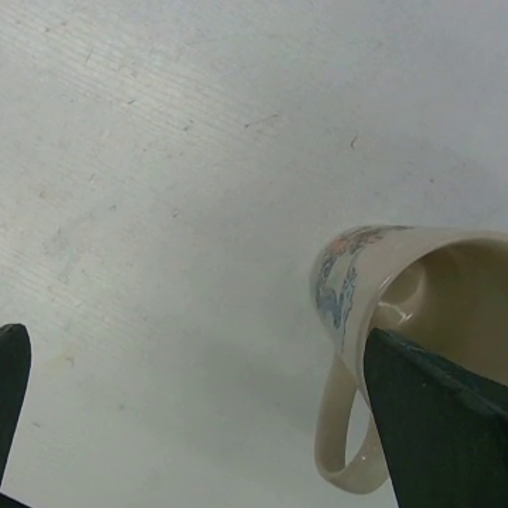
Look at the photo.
Suppose the mouth-up white mug at x=483, y=299 leans over sideways onto the handle at x=360, y=476. Which side of the mouth-up white mug at x=483, y=299 should be propped, right or left, camera's view?
left
Shove the mouth-up white mug at x=483, y=299 toward the handle at x=360, y=476: does it go right or left in this picture?
left
